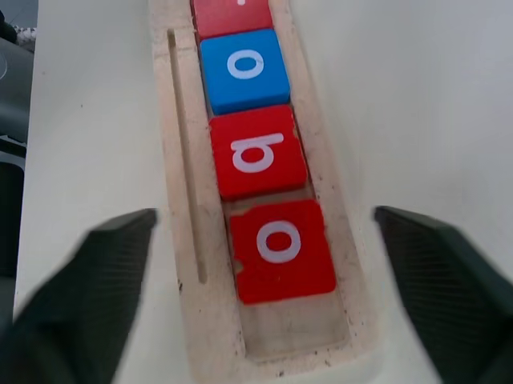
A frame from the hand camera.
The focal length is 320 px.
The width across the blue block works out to 3.0 cm.
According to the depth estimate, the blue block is 11.8 cm from the camera.
